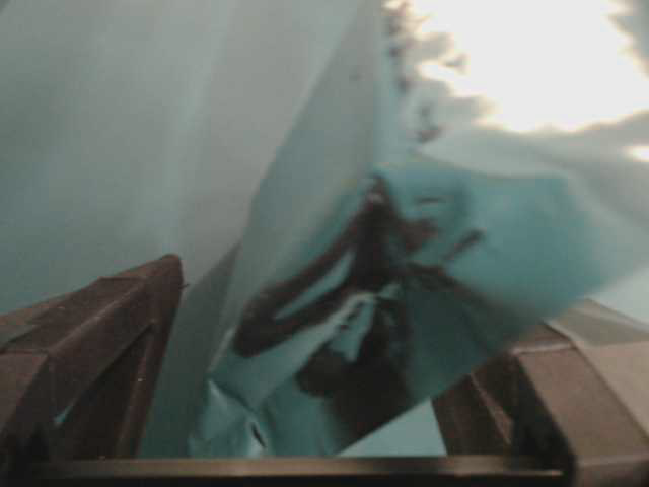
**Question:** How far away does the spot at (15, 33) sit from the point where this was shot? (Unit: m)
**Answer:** 0.162 meters

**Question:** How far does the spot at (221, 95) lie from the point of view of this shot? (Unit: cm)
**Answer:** 16.8 centimeters

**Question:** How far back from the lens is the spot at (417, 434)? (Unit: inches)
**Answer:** 5.1 inches

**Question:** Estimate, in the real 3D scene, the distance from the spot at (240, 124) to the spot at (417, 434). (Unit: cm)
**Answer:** 8.6 centimeters

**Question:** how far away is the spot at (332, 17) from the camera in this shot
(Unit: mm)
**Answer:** 193 millimeters

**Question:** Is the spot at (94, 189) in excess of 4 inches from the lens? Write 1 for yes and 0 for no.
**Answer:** 1

